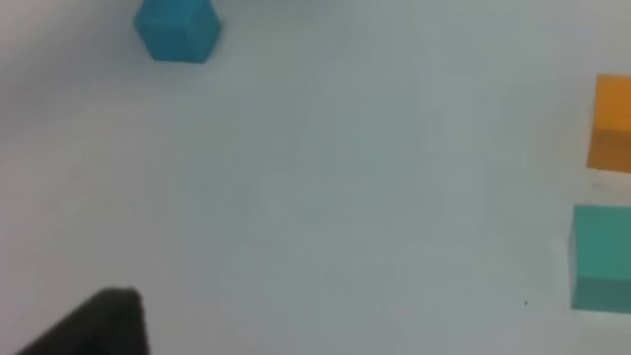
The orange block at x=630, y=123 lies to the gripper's right.
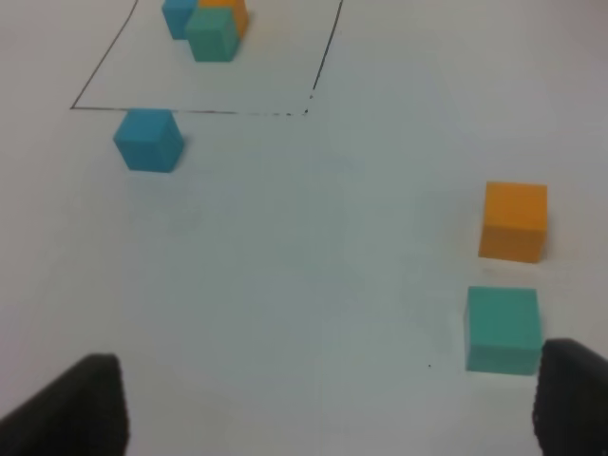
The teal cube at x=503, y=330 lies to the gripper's right.
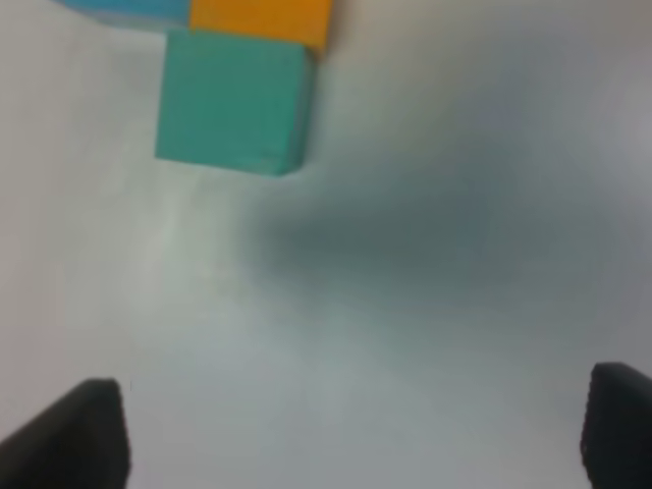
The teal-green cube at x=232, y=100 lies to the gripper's left.
